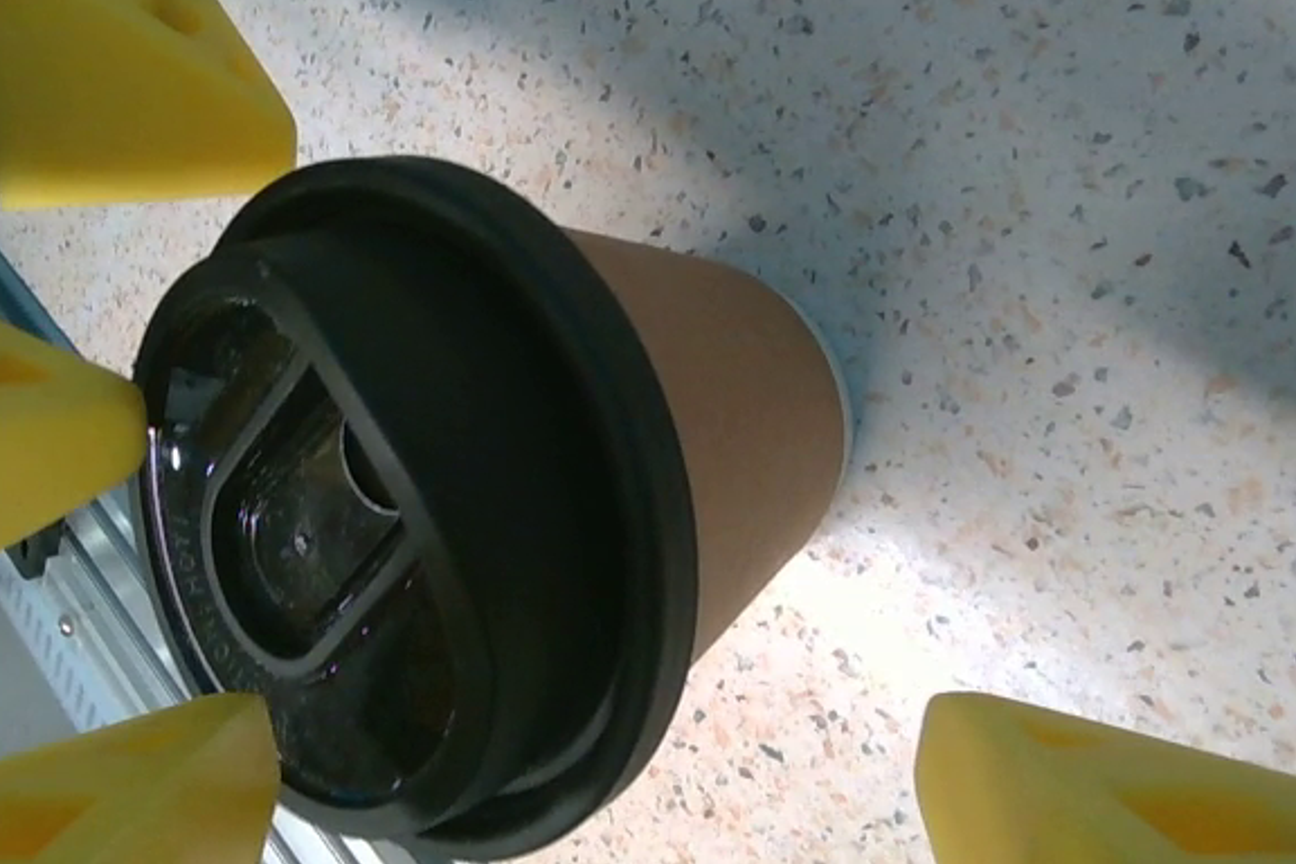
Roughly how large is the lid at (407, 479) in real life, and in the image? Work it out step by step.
True size ~ 8.3 cm
Edges: (336, 162), (492, 856)
Apparent size = sqrt((492 - 336)**2 + (856 - 162)**2) = 711 px
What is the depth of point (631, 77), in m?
0.18
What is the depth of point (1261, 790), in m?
0.07
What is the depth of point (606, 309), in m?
0.09
